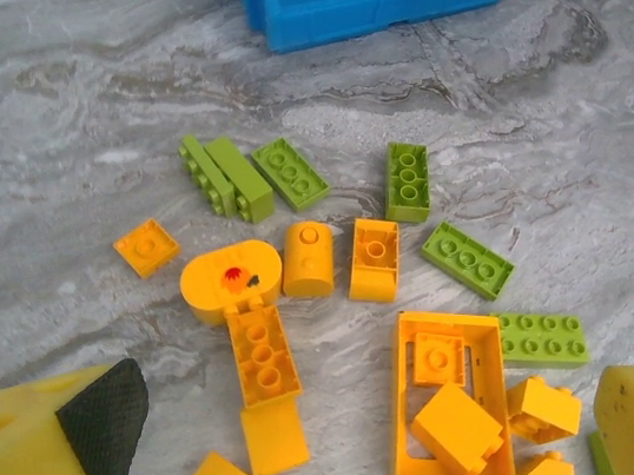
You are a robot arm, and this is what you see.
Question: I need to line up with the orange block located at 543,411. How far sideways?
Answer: The off-center distance of the orange block located at 543,411 from the gripper centerline is 9.8 cm right.

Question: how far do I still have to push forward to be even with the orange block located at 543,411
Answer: In the pointing direction, the distance still to close between the jaws and the orange block located at 543,411 is 11.3 cm.

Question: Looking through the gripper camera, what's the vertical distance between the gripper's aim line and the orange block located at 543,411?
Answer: The gripper's vertical error to the orange block located at 543,411, expressed in its own frame, is 13.2 cm down.

